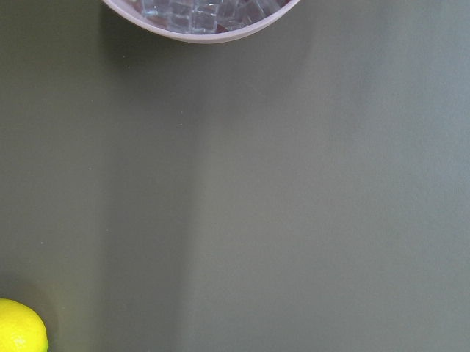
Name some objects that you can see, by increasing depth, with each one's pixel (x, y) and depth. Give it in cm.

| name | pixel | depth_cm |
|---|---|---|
| pink bowl | [126, 10] | 25.0 |
| clear ice cube | [227, 12] | 27.6 |
| clear ice cube | [179, 12] | 27.9 |
| clear ice cube | [203, 16] | 27.9 |
| yellow lemon | [22, 329] | 32.9 |

